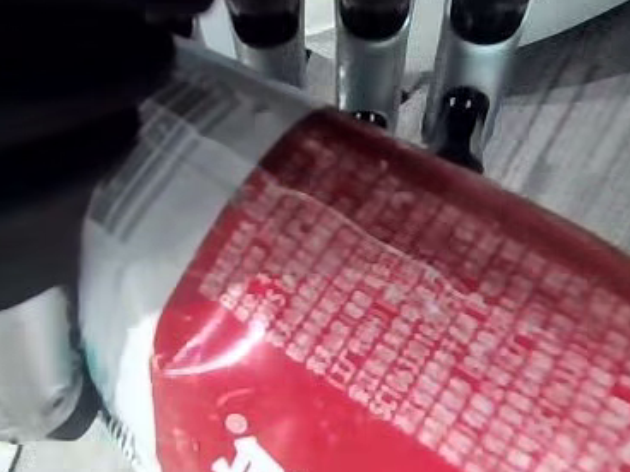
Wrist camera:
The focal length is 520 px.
<question>What's the camera's distance to pixel (52, 306)? I need it in centimeters.</question>
<answer>6.9 cm</answer>
<question>If I'm looking through this camera, how far away is pixel (389, 447)? I need it in centimeters.</question>
<answer>6.3 cm</answer>
<question>How far off is pixel (469, 190) from whoever took this picture? I need it in centimeters.</question>
<answer>7.6 cm</answer>
<question>Is pixel (322, 421) or is pixel (285, 36) the farther one from the camera?</question>
<answer>pixel (285, 36)</answer>
